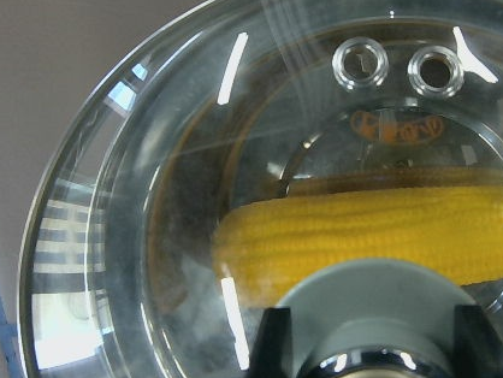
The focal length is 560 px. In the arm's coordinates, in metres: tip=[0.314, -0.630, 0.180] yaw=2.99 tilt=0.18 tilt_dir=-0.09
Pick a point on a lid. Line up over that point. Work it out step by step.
Lid: at (425, 112)
Going straight down, the gripper lands at: (372, 336)
Offset right in the image: about 0.015 m
Offset up in the image: about 0.057 m
Image right, in the arm's axes = (cos(yaw), sin(yaw)) = (cos(2.99), sin(2.99)) = (-0.989, 0.151)
Image up, in the arm's axes = (-sin(yaw), cos(yaw)) = (-0.151, -0.989)
Move = offset right * image right + offset up * image up = 0.015 * (-0.989, 0.151) + 0.057 * (-0.151, -0.989) = (-0.023, -0.054) m
Goal = tip + move = (0.314, -0.630) + (-0.023, -0.054) = (0.291, -0.684) m
Distance to move = sqrt((-0.023)^2 + (-0.054)^2) = 0.059 m
Already lined up (within 0.02 m)? 0.059 >= 0.02, so no
